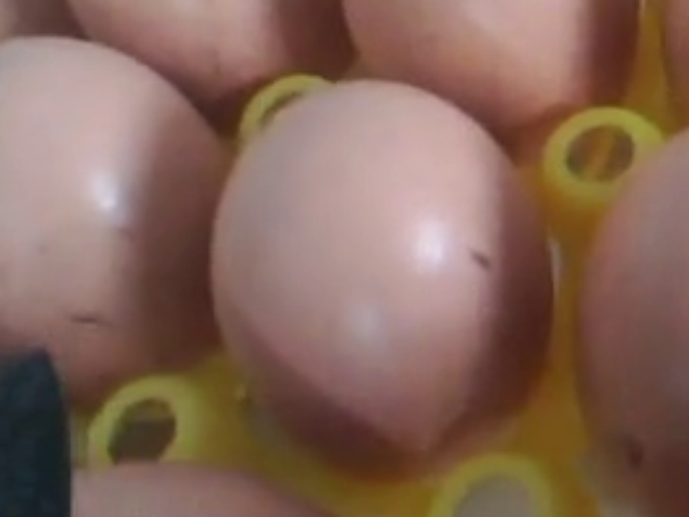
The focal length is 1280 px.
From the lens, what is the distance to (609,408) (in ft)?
0.469

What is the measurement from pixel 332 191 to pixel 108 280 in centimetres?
4.1

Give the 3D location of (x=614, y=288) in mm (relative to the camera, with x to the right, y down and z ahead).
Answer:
(30, 4, 140)

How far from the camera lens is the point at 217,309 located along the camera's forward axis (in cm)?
16.4

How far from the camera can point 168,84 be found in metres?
0.188

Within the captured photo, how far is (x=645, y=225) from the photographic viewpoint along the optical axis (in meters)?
0.137

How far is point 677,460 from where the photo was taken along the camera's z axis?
0.445 ft

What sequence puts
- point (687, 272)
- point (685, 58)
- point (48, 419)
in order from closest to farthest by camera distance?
point (48, 419) < point (687, 272) < point (685, 58)

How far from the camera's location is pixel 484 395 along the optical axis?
15.9cm

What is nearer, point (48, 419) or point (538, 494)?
point (48, 419)

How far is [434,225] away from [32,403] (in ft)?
0.184

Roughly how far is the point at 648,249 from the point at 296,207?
0.042 metres

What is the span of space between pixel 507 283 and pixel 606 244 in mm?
17

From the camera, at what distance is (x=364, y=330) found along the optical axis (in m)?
0.151

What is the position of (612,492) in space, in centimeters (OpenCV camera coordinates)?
(3.0, 2.7, 14.8)

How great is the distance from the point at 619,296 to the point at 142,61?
0.298 feet

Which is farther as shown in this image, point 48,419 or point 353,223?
point 353,223

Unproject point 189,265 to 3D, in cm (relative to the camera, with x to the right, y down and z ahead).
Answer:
(-2.1, 0.1, 18.3)

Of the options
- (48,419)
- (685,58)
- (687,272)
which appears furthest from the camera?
(685,58)

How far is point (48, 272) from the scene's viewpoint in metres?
0.175

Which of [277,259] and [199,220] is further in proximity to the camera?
[199,220]

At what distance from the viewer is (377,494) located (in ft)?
0.538

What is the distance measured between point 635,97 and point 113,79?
0.242 ft
